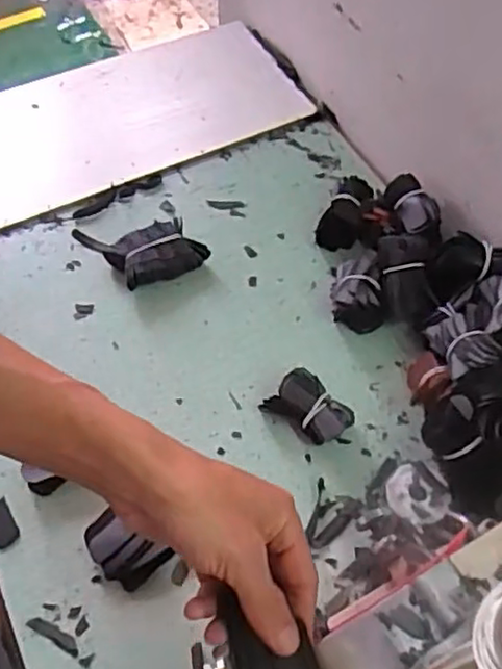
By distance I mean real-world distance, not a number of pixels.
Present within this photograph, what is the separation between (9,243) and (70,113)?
20.1cm

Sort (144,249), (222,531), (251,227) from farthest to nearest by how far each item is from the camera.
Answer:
(251,227) > (144,249) > (222,531)

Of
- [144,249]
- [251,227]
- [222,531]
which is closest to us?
[222,531]

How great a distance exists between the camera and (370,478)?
60.7cm

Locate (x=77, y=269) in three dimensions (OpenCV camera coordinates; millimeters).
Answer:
(-184, -67, 718)

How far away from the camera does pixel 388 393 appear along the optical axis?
656mm

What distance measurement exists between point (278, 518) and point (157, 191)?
500mm

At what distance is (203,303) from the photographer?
0.70 m

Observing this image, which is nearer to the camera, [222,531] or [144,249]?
[222,531]

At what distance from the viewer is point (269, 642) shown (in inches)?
14.05

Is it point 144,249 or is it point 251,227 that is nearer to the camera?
point 144,249

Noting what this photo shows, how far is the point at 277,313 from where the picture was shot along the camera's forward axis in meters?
0.70

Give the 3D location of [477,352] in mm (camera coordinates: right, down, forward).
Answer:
(189, 15, 586)

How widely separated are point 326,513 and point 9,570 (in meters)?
0.26

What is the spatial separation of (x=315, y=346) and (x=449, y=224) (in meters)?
0.20

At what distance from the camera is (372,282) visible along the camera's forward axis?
2.284ft

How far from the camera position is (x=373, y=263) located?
2.300 feet

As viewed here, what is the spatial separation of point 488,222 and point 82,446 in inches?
19.95

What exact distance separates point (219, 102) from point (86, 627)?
0.62m

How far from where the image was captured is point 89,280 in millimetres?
712

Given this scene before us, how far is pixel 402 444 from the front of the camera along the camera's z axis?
0.63 metres

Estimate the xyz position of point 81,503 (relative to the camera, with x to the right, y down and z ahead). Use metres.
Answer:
(-0.145, 0.144, 0.579)
